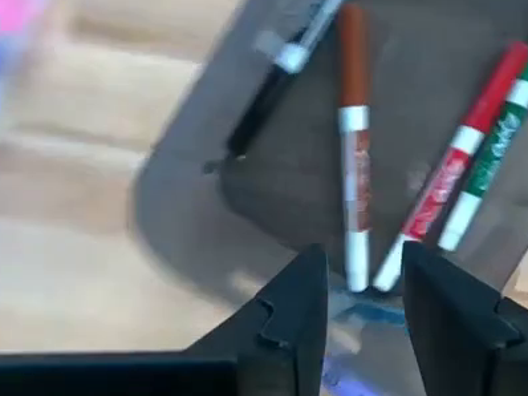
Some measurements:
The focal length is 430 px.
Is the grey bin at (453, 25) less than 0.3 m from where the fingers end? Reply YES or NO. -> YES.
